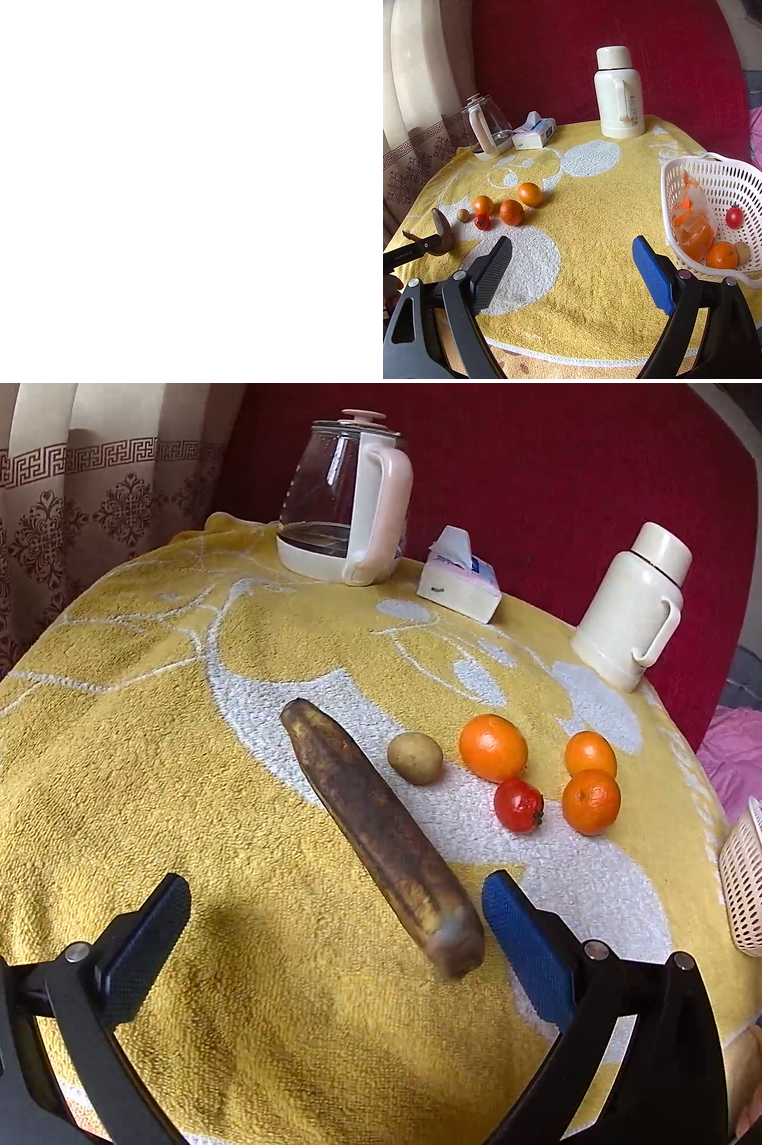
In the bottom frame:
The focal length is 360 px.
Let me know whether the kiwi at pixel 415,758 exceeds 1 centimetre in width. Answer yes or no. Yes
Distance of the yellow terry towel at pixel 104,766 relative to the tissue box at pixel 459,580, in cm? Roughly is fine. That's roughly 38 centimetres.
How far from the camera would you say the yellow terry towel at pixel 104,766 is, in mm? 149 millimetres, roughly.
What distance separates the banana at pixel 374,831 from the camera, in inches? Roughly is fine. 5 inches or so.
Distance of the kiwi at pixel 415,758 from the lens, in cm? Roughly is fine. Close to 17 centimetres.
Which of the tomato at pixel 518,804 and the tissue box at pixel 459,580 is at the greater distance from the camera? The tissue box, it's more distant.
